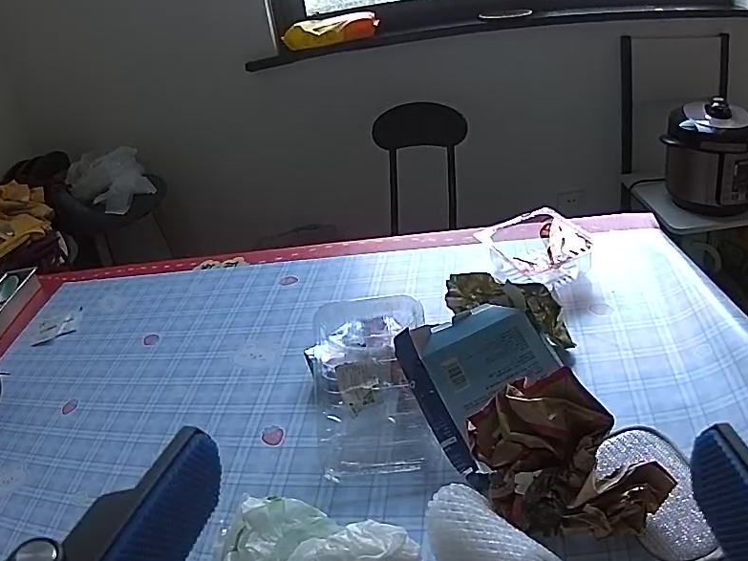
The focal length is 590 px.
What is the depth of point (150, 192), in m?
1.402
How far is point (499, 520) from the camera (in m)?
0.407
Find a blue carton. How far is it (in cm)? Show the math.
Location: (454, 366)
Opposite edges: (422, 411), (547, 342)
Size in the image = sqrt((547 - 422)^2 + (411 - 342)^2) = 143 px
Physical size ≈ 13.6 cm
Depth = focal length * physical size / size in the image = 590 * 13.6 / 143 = 56.1 cm
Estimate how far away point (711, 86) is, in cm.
167.8
